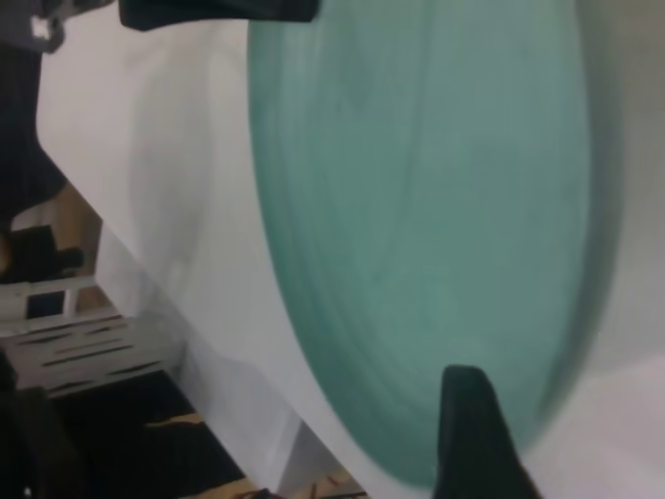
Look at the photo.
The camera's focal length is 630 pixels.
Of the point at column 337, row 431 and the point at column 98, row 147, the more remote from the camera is the point at column 98, row 147.
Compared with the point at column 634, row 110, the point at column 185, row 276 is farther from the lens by 26.5 centimetres.
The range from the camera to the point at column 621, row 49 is 24.9 centimetres.
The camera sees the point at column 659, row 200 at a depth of 24.4 centimetres.
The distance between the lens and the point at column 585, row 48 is 25.3 centimetres.
